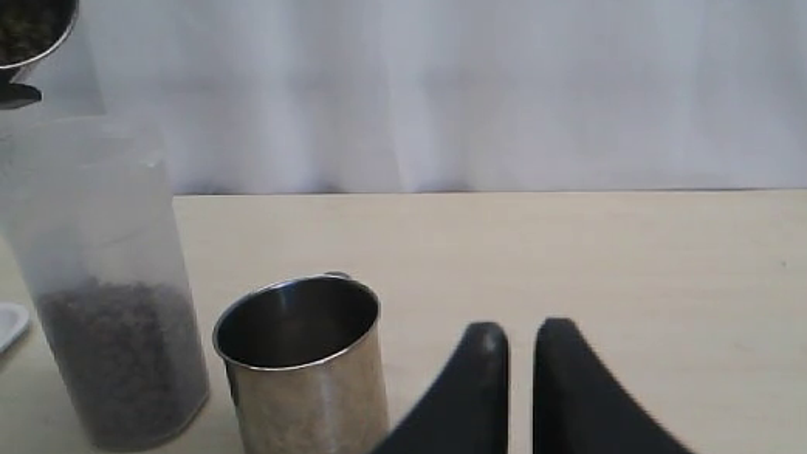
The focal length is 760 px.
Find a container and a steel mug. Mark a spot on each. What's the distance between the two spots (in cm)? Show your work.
Container: at (87, 220), depth ≈ 36.6 cm
Steel mug: at (298, 341), depth ≈ 44.9 cm
Offset across the image ≈ 10.7 cm
Depth offset = 44.9 − 36.6 = 8.3 cm
Straight-line distance = √(offset across the image² + depth offset²) = √(10.7² + 8.3²) = 13.5 cm
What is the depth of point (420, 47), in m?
0.686
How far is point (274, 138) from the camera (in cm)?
73.9
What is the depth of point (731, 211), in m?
0.699
